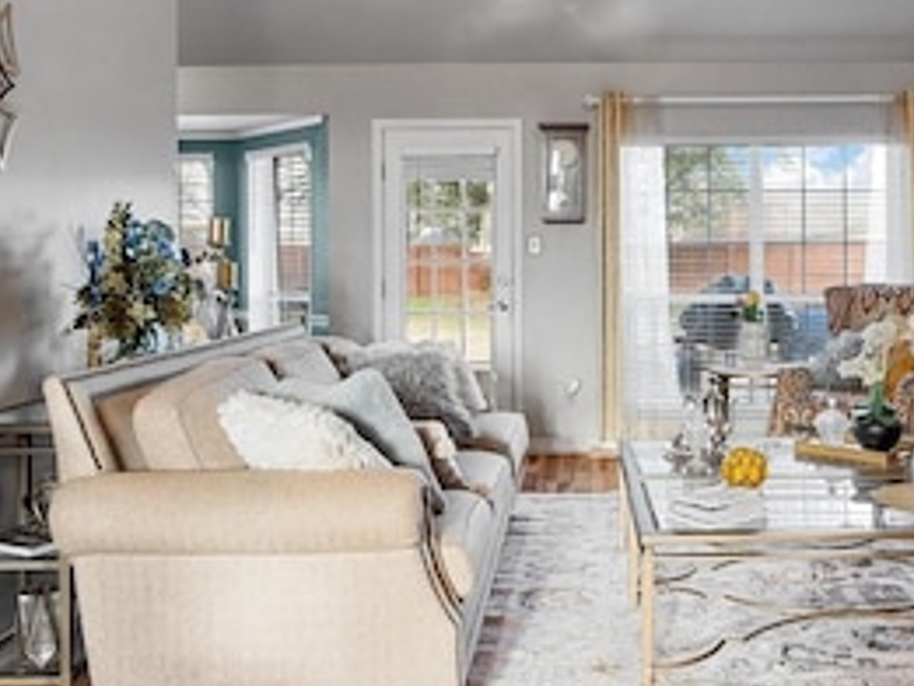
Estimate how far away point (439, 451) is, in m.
3.674
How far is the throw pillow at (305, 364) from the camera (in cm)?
412.5
